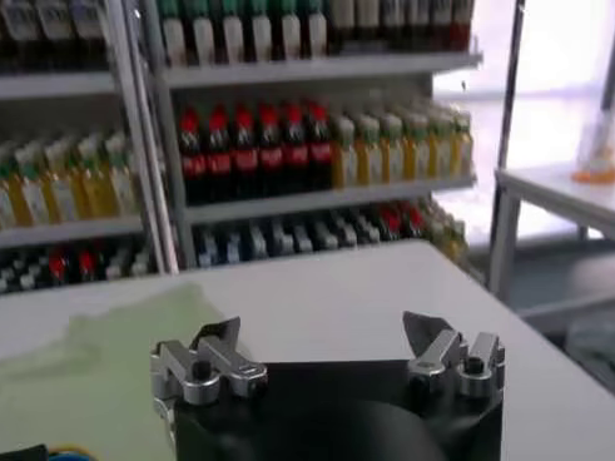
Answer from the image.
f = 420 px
<question>How far is the spot at pixel x=522, y=292 to the spot at pixel x=145, y=24, in inches? Answer in JSON.</question>
<answer>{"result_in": 73.5}</answer>
<question>I'd like the distance from the camera to the spot at pixel x=522, y=292. In inches, please. Answer in JSON.</question>
<answer>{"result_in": 76.3}</answer>
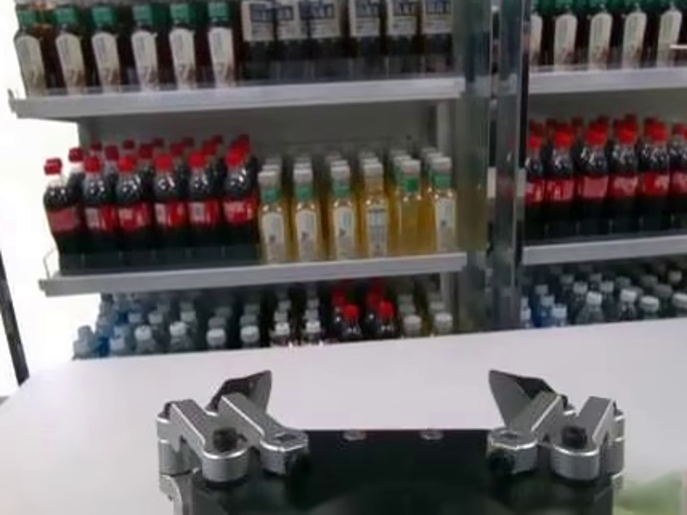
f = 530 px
<question>How far is the spot at pixel x=626, y=64 to the spot at pixel x=291, y=324, in inches? Answer in JSON.</question>
<answer>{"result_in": 35.7}</answer>
<question>I'd like the distance from the camera to the spot at pixel x=178, y=100. In inches, please. Answer in JSON.</question>
<answer>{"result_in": 40.7}</answer>
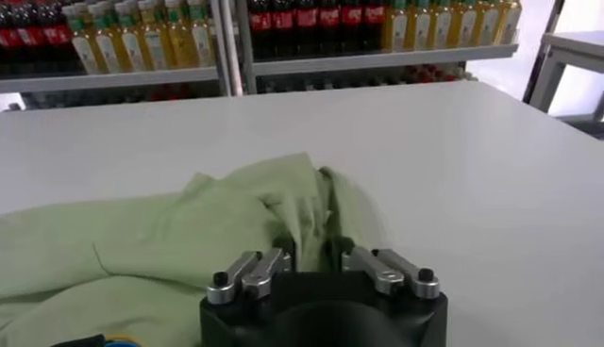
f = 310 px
<question>How far is the spot at pixel x=15, y=213 to the spot at pixel x=104, y=29, in inches? Answer in JSON.</question>
<answer>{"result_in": 34.8}</answer>
<question>I'd like the distance from the camera to the spot at pixel x=139, y=151. In inches, please. Answer in JSON.</question>
<answer>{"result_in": 15.0}</answer>
